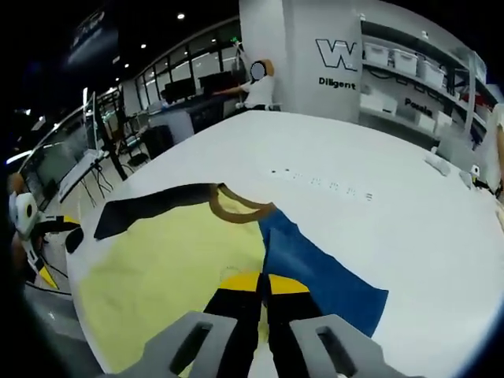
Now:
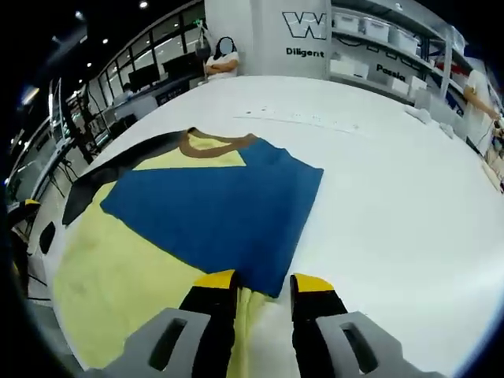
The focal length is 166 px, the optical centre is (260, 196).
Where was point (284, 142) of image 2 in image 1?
[299, 215]
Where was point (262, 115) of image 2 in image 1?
[285, 176]
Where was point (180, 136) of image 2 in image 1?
[211, 189]
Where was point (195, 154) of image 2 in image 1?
[222, 215]
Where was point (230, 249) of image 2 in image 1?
hidden
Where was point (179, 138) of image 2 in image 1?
[210, 192]
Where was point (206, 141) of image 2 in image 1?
[232, 202]
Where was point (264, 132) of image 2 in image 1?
[284, 200]
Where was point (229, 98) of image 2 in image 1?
[258, 144]
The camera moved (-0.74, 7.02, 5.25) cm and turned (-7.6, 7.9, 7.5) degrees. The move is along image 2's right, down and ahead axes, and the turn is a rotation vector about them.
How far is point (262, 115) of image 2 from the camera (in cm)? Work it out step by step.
Same point in image 1: (285, 176)
Lens distortion: too large to triangulate
Estimated depth ≈ 31.6 cm
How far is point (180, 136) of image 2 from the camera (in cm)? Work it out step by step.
Same point in image 1: (211, 189)
Lens distortion: too large to triangulate
Estimated depth ≈ 26.7 cm
